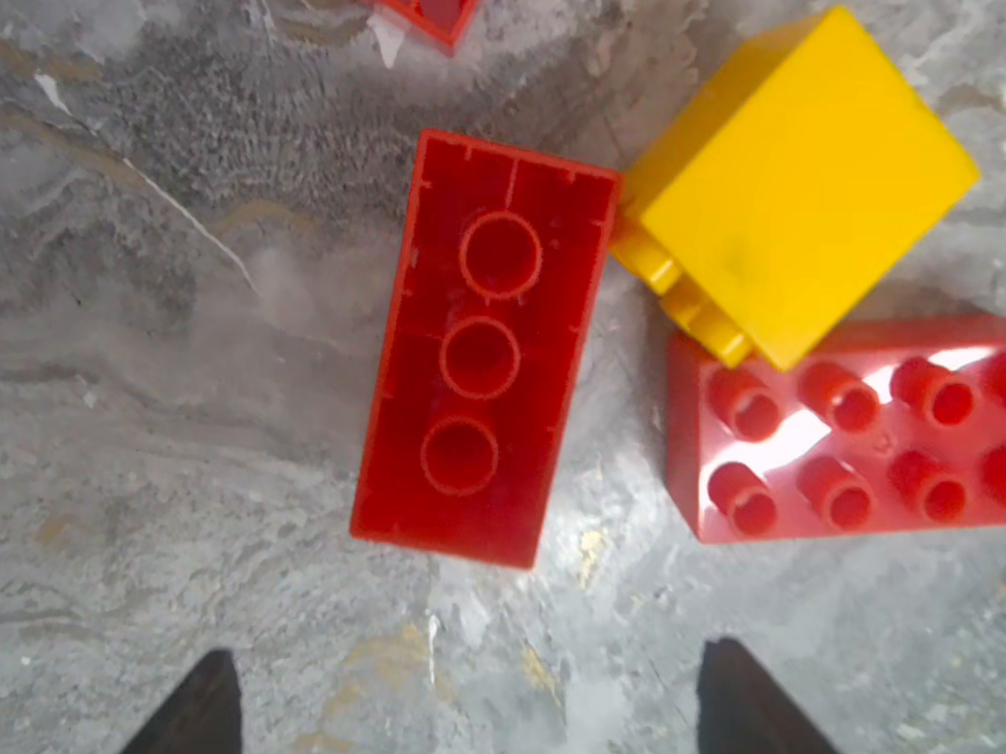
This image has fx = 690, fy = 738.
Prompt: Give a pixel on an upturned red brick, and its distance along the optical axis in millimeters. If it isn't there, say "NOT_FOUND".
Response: <487, 346>, 116mm

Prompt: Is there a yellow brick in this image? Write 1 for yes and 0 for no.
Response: 1

